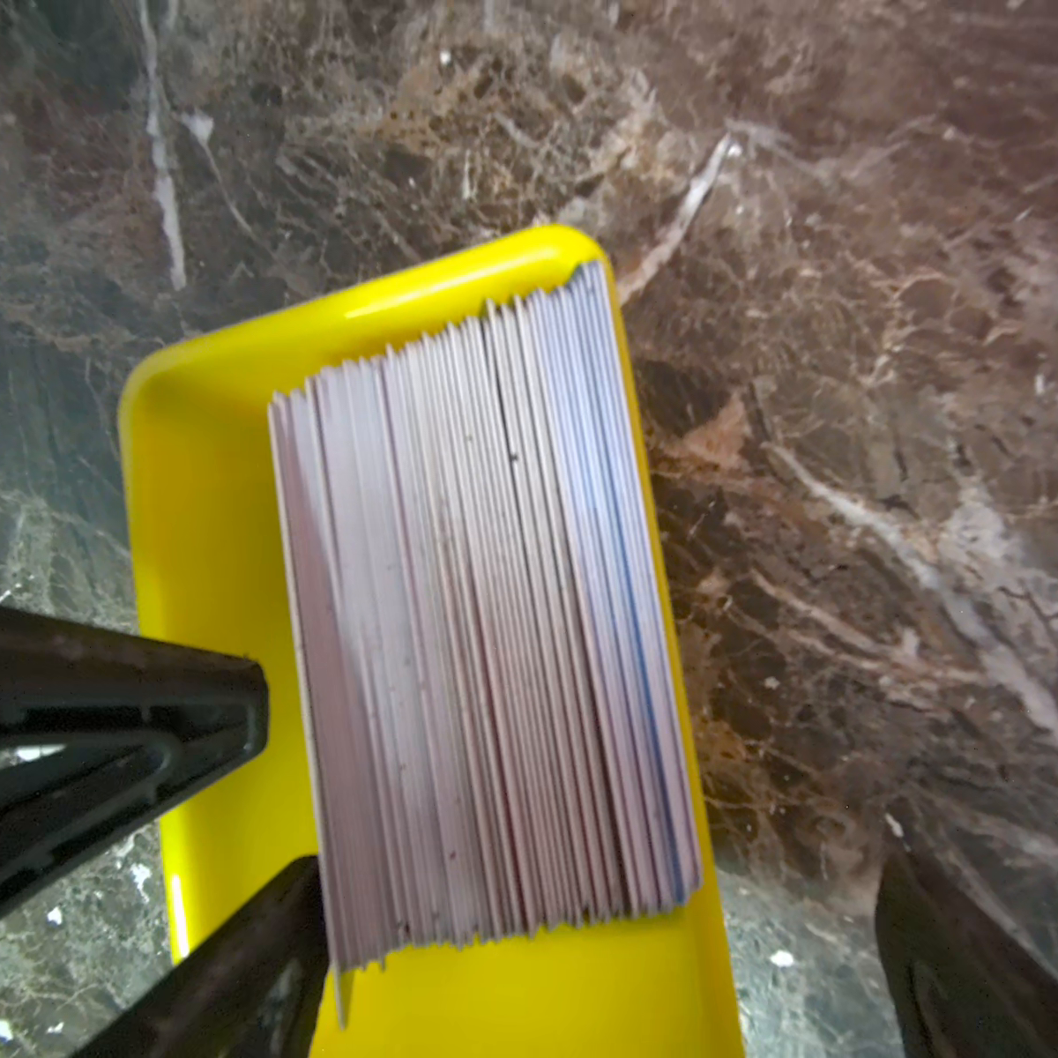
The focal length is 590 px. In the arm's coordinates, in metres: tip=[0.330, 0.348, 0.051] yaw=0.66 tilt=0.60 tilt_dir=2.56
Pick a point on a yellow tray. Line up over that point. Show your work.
Yellow tray: pixel (442, 1004)
Going straight down, the gripper lands at: (597, 889)
Offset right in the picture ≈ -0.035 m
Offset up in the picture ≈ -0.031 m
Picture right, in the arm's axes = (cos(yaw), sin(yaw)) = (cos(0.66), sin(0.66)) = (0.790, 0.613)
Picture up, in the arm's axes = (-sin(yaw), cos(yaw)) = (-0.613, 0.790)
Move = offset right × picture right + offset up × picture up = -0.035 × (0.790, 0.613) + (-0.031) × (-0.613, 0.790) = (-0.009, -0.046) m
New position = tip + move = (0.330, 0.348) + (-0.009, -0.046) = (0.321, 0.302) m
Length of the move = √((-0.009)² + (-0.046)²) = 0.047 m
Lined up already (within 0.02 m)? 0.047 ≥ 0.02, so no
